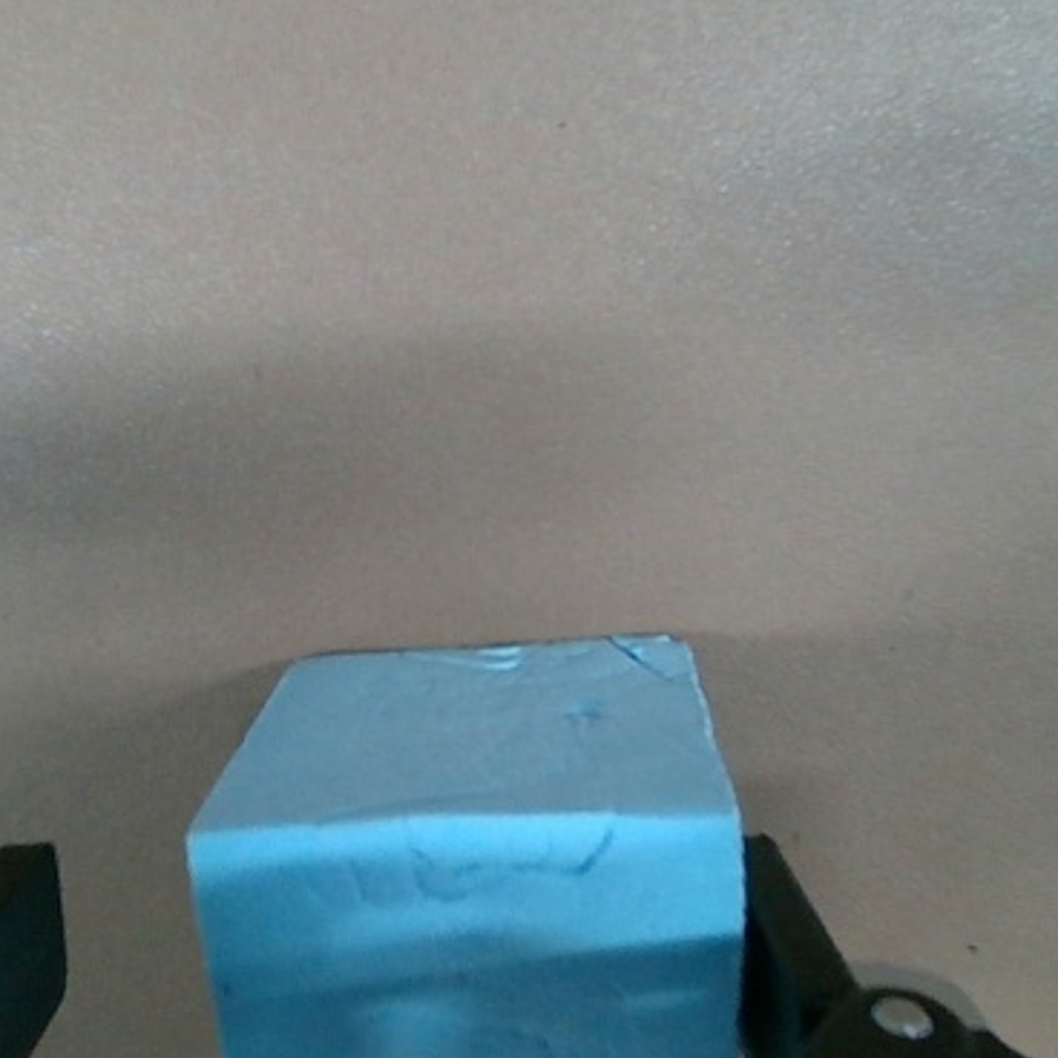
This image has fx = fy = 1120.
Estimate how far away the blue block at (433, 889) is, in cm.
11.8
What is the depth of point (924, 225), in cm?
15.6
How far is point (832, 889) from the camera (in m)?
0.174
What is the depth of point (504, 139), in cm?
15.8
